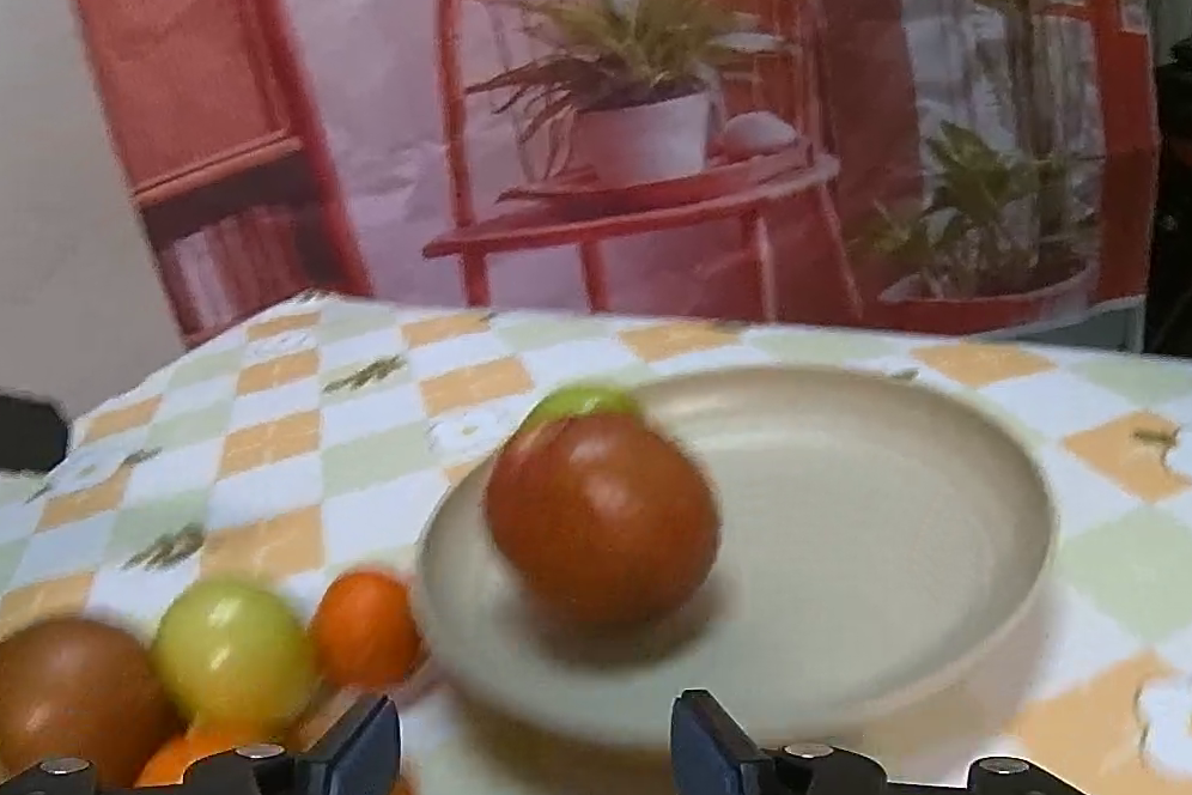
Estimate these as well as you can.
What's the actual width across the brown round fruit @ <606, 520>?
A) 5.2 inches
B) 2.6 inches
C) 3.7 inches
B
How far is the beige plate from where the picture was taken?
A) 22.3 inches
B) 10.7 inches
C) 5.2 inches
B
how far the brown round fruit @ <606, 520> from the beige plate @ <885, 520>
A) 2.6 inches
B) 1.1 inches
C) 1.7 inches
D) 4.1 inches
D
